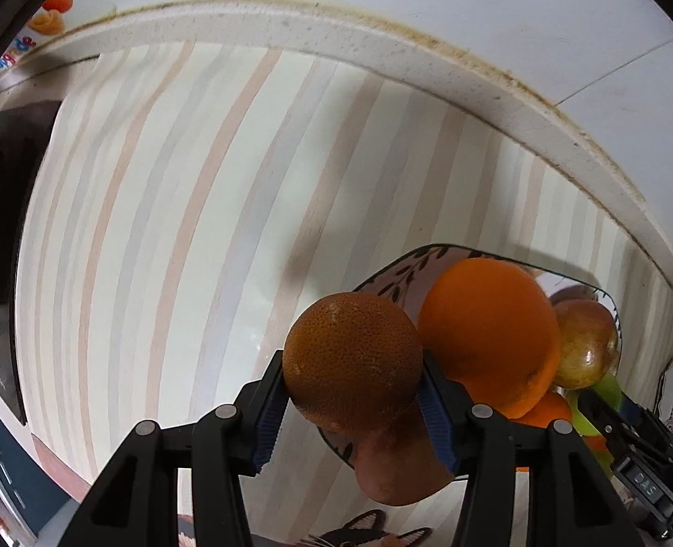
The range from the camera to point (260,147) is 165 millimeters.
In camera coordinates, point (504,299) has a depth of 108 millimeters.
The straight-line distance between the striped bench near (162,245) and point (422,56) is 205 millimeters.
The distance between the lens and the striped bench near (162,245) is 163 millimeters.
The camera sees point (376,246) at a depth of 171 millimeters.
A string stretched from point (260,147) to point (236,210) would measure 43 millimeters.
